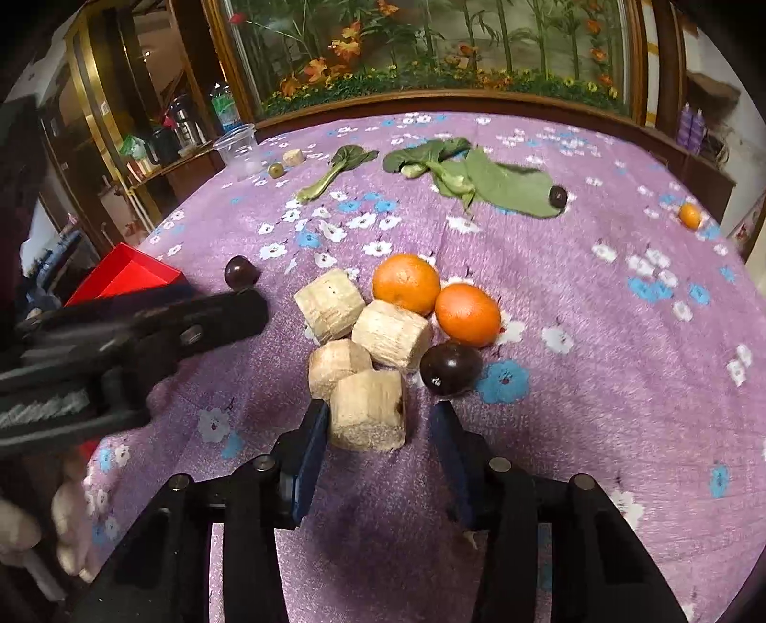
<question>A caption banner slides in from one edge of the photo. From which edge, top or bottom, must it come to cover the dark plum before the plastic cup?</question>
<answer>bottom</answer>
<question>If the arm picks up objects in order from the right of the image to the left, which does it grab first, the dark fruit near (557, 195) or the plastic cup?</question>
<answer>the dark fruit</answer>
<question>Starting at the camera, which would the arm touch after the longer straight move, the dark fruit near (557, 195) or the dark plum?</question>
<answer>the dark fruit</answer>
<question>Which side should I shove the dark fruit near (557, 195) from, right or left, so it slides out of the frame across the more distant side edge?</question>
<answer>right</answer>
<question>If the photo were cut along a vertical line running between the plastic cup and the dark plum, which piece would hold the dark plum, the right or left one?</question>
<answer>right</answer>
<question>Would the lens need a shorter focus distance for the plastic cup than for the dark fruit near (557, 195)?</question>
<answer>no</answer>
